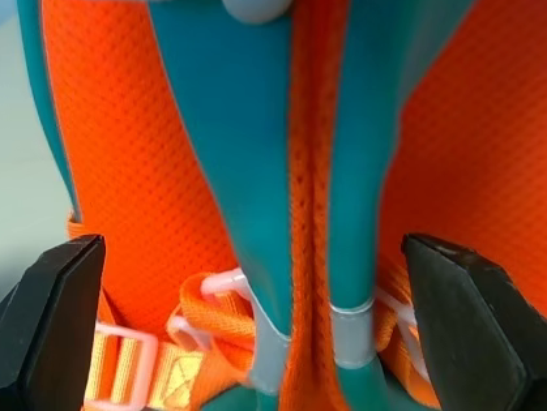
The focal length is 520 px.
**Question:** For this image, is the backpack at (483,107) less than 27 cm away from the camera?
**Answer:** yes

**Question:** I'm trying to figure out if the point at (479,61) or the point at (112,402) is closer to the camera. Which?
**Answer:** point at (479,61)

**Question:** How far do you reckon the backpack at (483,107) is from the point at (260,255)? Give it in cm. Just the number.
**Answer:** 7

